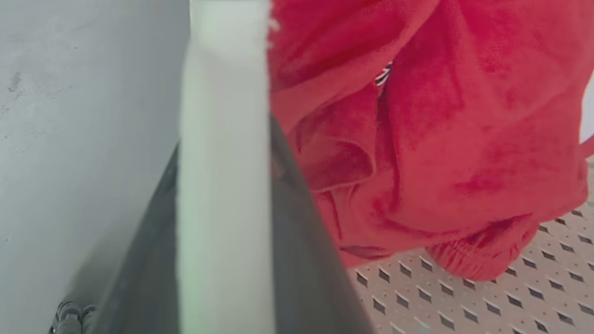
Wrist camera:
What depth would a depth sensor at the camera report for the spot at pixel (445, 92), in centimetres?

17.6

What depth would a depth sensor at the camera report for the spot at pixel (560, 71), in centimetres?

18.4

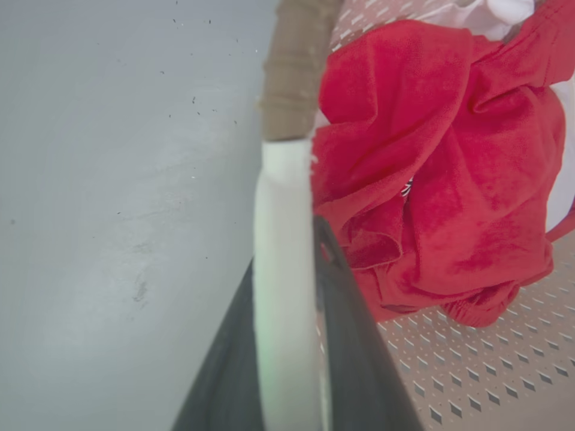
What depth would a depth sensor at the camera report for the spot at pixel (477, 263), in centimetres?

19.6

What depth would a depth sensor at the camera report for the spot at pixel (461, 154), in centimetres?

18.0

